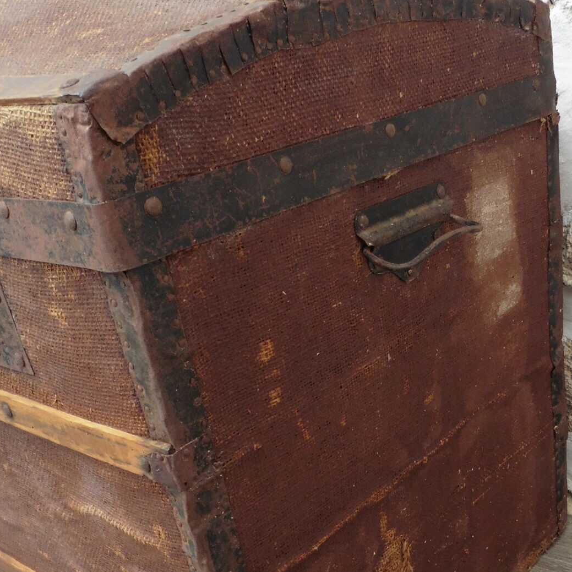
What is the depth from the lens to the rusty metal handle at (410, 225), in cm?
60.4
